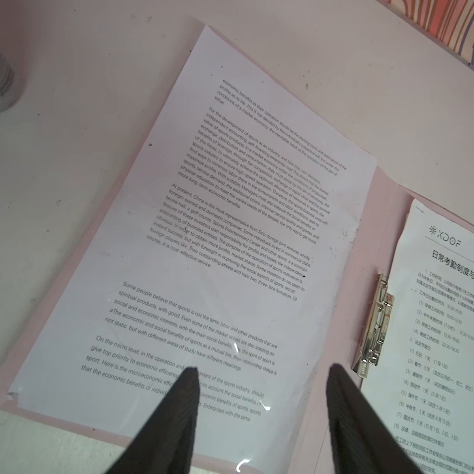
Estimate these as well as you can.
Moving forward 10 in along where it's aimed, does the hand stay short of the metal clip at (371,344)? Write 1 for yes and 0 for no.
0

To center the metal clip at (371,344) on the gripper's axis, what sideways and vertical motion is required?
To line the gripper up with the metal clip at (371,344) in its own frame, it should move 0.117 m to the right and 0.129 m down.

